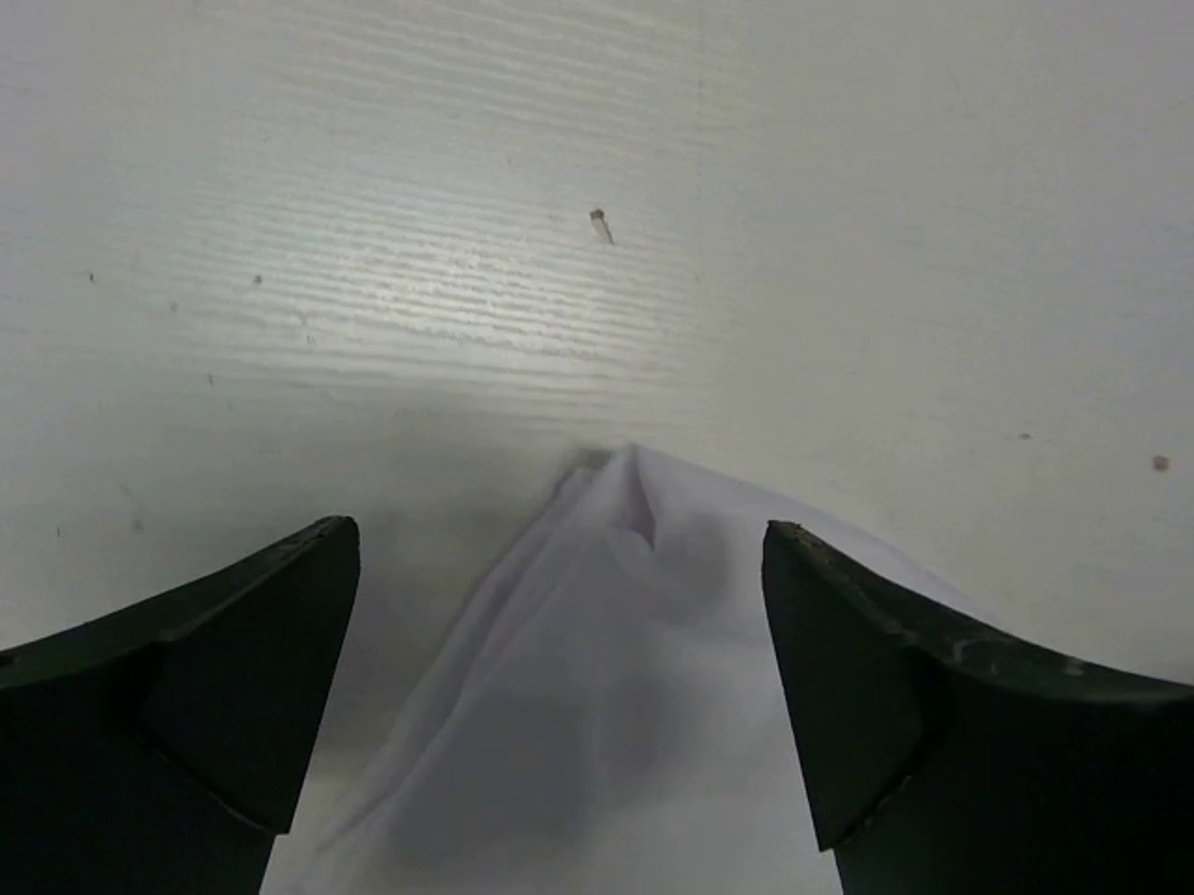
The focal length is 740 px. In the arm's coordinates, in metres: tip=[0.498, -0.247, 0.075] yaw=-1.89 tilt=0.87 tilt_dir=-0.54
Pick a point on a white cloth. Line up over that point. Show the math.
White cloth: at (590, 741)
Going straight down, the gripper lands at: (516, 508)
Gap right in the picture: about 0.021 m
Gap up in the picture: about -0.068 m
Picture right, in the arm's axes = (cos(yaw), sin(yaw)) = (cos(-1.89), sin(-1.89)) = (-0.314, -0.949)
Picture up, in the arm's axes = (-sin(yaw), cos(yaw)) = (0.949, -0.314)
Move = gap right * picture right + gap up * picture up = 0.021 * (-0.314, -0.949) + (-0.068) * (0.949, -0.314) = (-0.071, 0.001) m
New position = tip + move = (0.498, -0.247) + (-0.071, 0.001) = (0.427, -0.246) m
Length of the move = sqrt((-0.071)^2 + 0.001^2) = 0.071 m
Lined up to begin with (within 0.02 m)? 0.071 >= 0.02, so no
